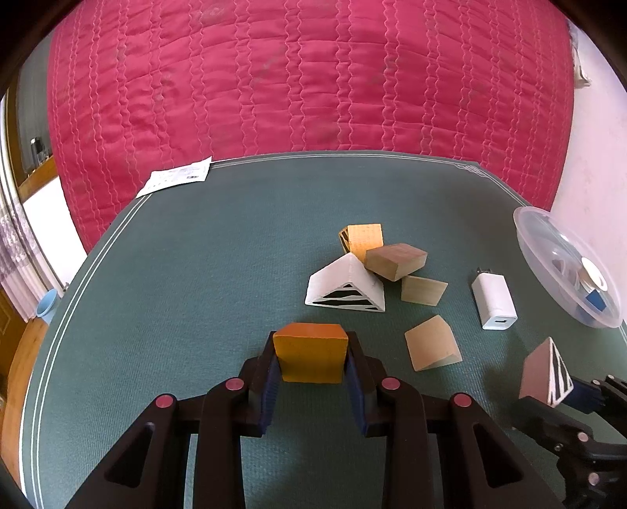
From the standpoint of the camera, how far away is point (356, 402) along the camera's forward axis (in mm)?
79

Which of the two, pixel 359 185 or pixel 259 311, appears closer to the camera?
pixel 259 311

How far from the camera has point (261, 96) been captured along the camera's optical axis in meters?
0.38

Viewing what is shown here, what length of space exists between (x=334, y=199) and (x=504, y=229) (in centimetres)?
24.8

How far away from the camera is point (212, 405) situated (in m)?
0.07

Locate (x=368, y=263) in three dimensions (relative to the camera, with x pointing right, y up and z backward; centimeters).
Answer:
(3.9, 0.8, -17.3)

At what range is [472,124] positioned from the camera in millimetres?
423

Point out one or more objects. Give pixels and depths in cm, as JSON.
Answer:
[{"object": "paper slip", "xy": [176, 180], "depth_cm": 36.5}, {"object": "green table", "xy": [157, 313], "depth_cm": 16.8}, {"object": "red quilted cover", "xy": [314, 78], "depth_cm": 36.6}, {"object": "orange block", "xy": [310, 356], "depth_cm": 9.9}]

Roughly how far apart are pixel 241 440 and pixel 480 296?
0.20m

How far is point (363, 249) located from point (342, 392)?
4.50 inches

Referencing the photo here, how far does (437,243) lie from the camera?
23.2 cm

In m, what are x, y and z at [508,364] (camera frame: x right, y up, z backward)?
(0.147, -0.068, -0.129)

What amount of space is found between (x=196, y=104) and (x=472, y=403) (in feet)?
1.93

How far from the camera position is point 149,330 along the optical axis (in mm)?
156

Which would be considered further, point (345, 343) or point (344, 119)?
point (344, 119)

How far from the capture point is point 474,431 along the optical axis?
0.172 ft

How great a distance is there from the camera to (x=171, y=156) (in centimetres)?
42.8

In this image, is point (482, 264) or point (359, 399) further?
point (482, 264)
